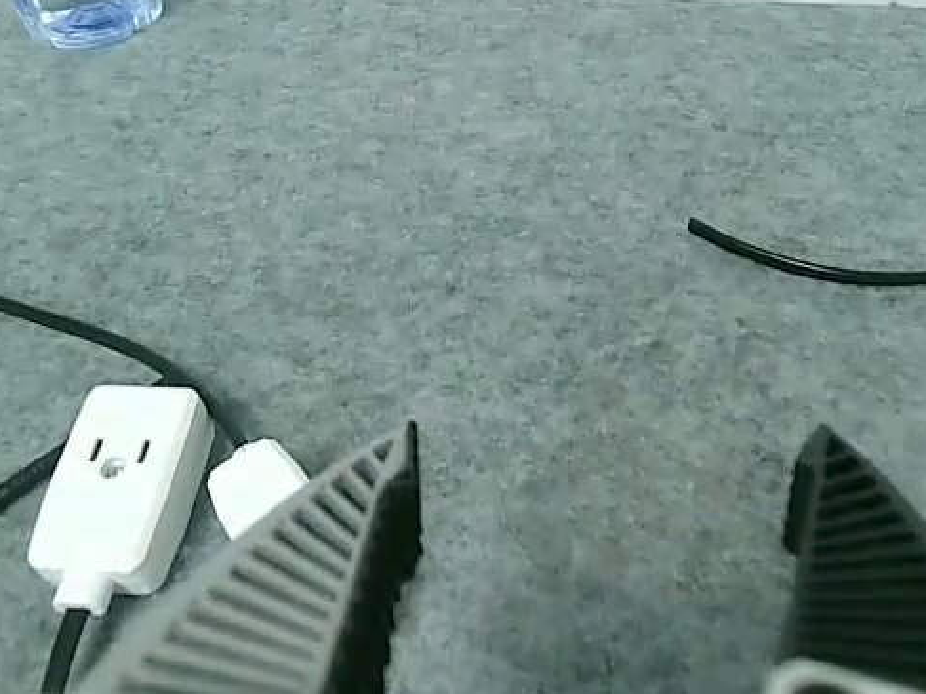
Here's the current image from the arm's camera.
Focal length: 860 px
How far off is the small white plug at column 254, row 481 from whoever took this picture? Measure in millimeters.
I'd estimate 199 mm.
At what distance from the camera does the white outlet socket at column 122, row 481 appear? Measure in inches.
I'd say 8.2 in.
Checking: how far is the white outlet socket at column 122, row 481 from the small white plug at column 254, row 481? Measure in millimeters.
I get 37 mm.
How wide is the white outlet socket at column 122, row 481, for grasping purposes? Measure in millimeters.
Around 34 mm across.
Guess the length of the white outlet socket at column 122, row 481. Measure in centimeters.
Around 5.7 cm, longest side.
